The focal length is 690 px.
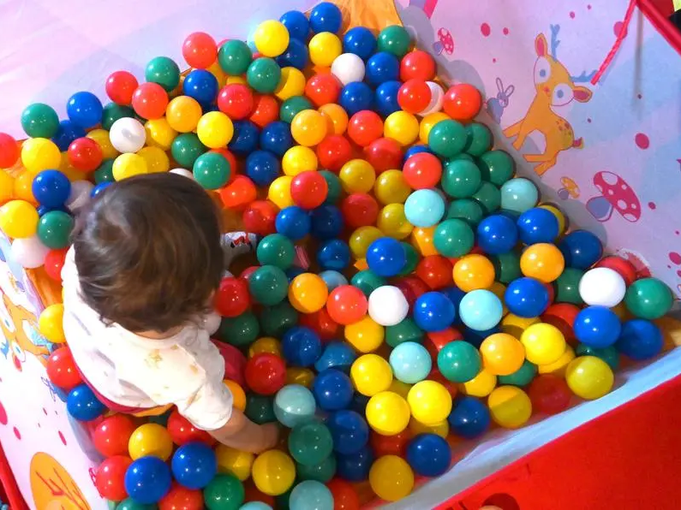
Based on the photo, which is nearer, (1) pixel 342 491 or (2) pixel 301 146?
(1) pixel 342 491

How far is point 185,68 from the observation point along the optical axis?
146 cm

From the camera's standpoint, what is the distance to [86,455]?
108 centimetres

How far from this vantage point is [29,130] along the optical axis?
1.32 metres

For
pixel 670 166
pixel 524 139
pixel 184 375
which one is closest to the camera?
pixel 184 375

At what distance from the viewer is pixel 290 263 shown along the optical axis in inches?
48.8

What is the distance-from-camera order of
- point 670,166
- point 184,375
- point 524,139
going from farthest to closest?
1. point 524,139
2. point 670,166
3. point 184,375

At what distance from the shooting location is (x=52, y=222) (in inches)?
47.6

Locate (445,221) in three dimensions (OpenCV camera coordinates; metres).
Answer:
(0.19, -0.06, 1.25)

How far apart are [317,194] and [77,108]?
1.66 ft

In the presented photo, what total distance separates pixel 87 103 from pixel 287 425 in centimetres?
73

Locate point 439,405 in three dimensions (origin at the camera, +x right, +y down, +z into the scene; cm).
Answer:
(16, 24, 110)

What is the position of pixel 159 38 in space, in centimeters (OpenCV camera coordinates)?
(-37, -44, 140)

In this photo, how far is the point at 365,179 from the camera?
1.32m

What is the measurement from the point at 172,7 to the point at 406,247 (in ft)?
2.20

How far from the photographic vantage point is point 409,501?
1023 millimetres

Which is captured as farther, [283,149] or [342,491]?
[283,149]

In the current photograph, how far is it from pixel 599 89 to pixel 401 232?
0.43 metres

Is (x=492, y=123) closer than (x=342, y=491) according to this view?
No

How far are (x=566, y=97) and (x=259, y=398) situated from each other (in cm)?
71

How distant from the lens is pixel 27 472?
41.5 inches

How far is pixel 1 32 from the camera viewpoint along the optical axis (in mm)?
1250

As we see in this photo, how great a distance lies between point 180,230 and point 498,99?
0.80 m
